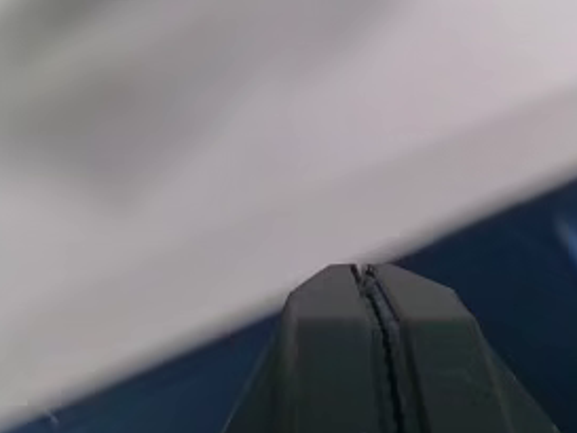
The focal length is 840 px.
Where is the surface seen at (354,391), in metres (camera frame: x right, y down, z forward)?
(0.005, 0.014, 0.068)

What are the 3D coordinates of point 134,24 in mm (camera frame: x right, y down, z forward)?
(-31, -39, 170)

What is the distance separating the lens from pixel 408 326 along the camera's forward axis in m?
0.076

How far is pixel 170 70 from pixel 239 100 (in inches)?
0.61

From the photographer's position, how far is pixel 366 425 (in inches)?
2.58

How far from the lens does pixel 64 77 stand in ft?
0.538

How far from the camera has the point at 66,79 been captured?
0.164 meters

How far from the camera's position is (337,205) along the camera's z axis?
153mm

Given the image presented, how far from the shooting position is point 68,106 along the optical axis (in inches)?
6.35

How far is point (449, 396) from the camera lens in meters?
0.068

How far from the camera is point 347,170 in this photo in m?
0.157

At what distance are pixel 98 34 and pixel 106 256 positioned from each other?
0.050m

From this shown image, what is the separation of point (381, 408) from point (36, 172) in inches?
4.13

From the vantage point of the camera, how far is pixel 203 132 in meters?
0.160

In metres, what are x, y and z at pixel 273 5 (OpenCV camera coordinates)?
(-0.003, -0.044, 0.174)
